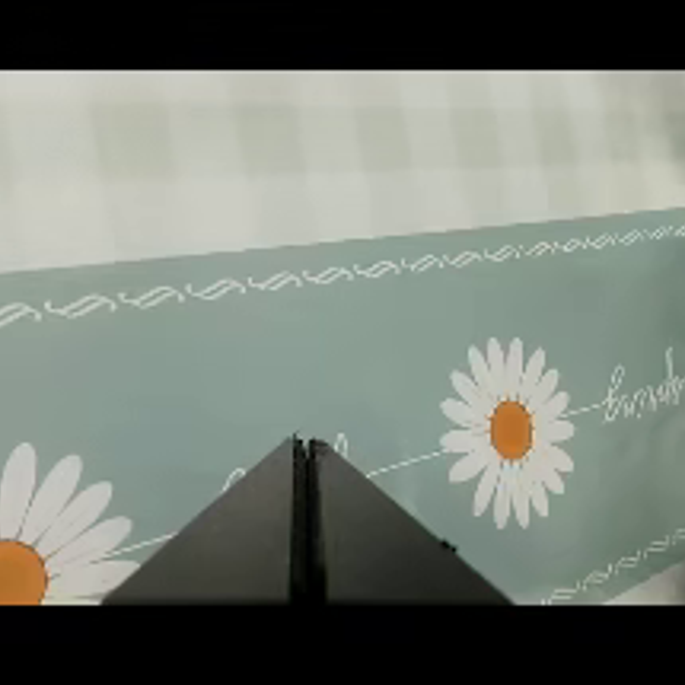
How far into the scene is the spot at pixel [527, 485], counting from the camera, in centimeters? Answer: 49.0 centimeters.
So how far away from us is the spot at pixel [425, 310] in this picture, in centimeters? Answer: 45.9 centimeters.
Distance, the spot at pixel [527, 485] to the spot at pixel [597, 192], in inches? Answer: 8.7 inches.
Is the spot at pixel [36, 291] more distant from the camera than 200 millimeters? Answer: Yes.
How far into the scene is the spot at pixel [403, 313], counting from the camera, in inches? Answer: 17.7 inches.
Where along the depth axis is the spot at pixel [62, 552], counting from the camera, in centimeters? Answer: 32.9 centimeters.
